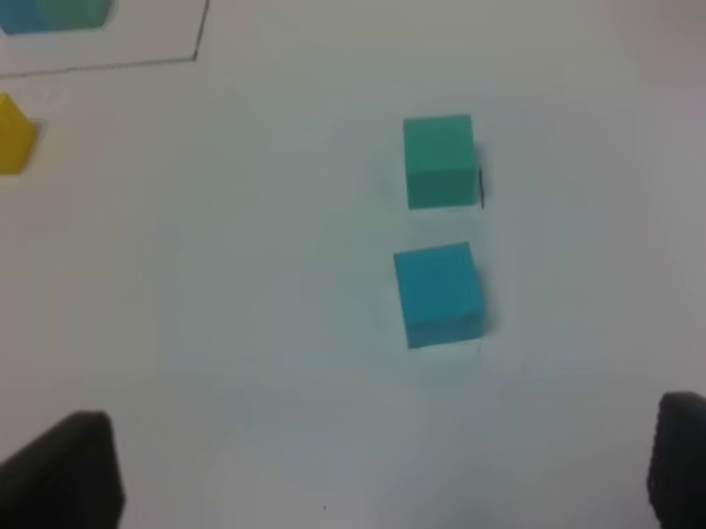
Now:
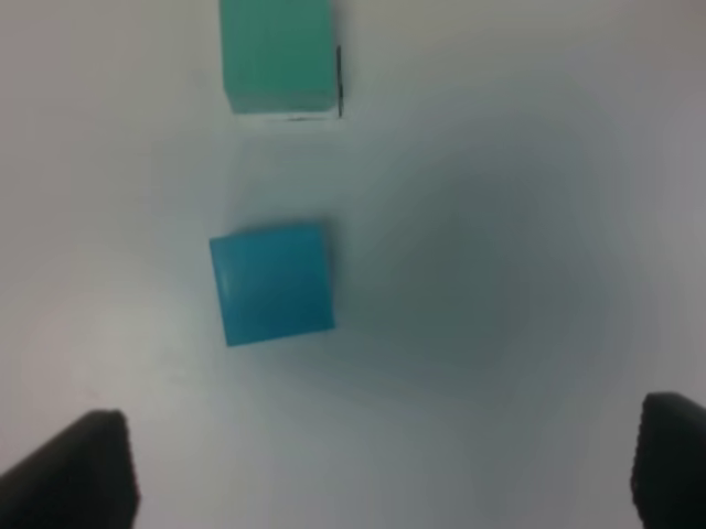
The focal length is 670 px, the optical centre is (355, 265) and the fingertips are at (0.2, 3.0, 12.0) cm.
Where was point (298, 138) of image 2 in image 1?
[453, 221]
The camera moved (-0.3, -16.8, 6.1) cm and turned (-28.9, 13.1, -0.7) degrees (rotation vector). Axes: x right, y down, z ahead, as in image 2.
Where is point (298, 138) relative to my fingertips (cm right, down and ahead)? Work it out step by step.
Same point in image 1: (453, 221)
Lens distortion: small
Without the rotation = (453, 221) rotated by (28.9, -13.1, 0.7) degrees = (302, -163)
Disparity in y = -163 − 138 = -301 px
Pixels from centre = -163 − 265 = -428 px
Depth = (focal length × move down − pixels from centre × move ahead) ÷ disparity = (670 × (-16.8) − (-428) × 6.1) ÷ (-301) = (-11256 − (-2610.8)) ÷ (-301) = -8645.2 ÷ (-301) = 28.7 cm
Right of the camera = (x − centre x) × depth ÷ focal length = (298 − 355) × 28.7 ÷ 670 = -2.4 cm
Down from the camera = (y − centre y) × depth ÷ focal length = (138 − 265) × 28.7 ÷ 670 = -5.4 cm
Offset = (right, down, depth) − fingertips = (-2.4, -5.4, 28.7) − (0.2, 3.0, 12.0) = (-2.6, -8.4, 16.7) cm
Between the fingers? no
